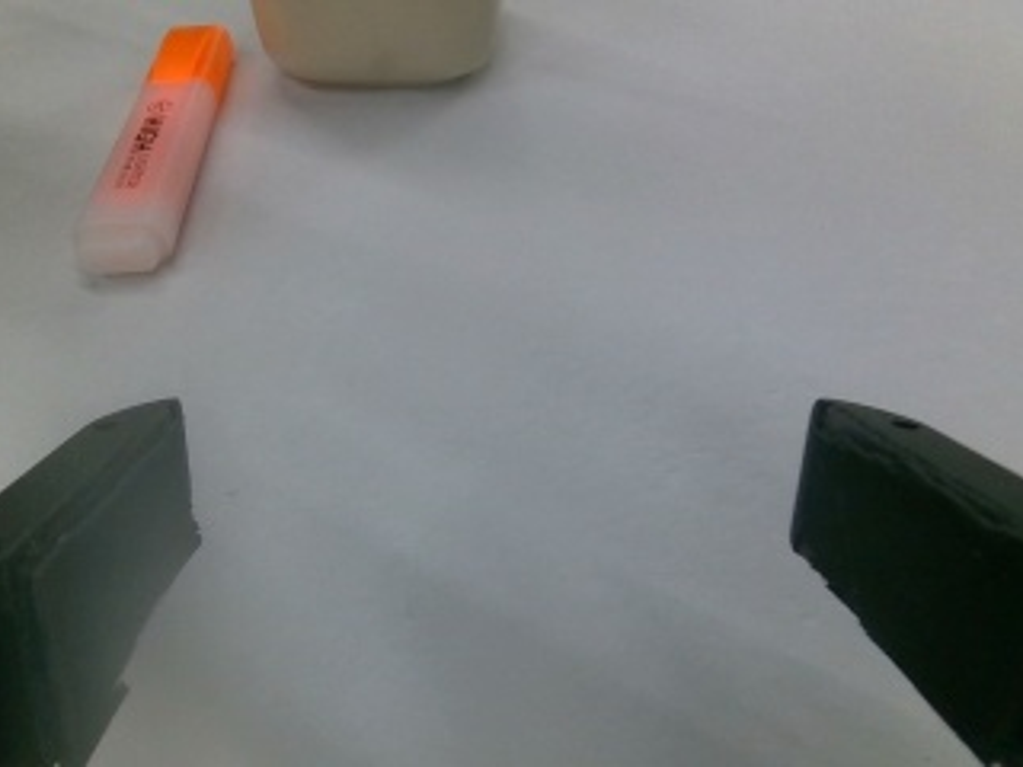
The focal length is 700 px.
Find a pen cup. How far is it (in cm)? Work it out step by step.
Location: (369, 43)
Edge pixels: (263, 43), (490, 43)
Size in pixels = 490 - 263 = 227 px
Physical size ~ 7.4 cm
Depth = focal length * physical size / size in pixels = 700 * 7.4 / 227 = 22.8 cm
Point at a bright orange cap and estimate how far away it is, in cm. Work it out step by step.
Location: (193, 55)
Edge pixels: (161, 48), (232, 65)
Size in pixels = sqrt((232 - 161)**2 + (65 - 48)**2) = 73 px
Physical size ~ 2.4 cm
Depth = focal length * physical size / size in pixels = 700 * 2.4 / 73 = 23.0 cm
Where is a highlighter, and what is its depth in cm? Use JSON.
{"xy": [142, 193], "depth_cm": 18.3}
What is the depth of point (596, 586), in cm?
12.7
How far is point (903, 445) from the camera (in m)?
0.077
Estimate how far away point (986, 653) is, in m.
0.065
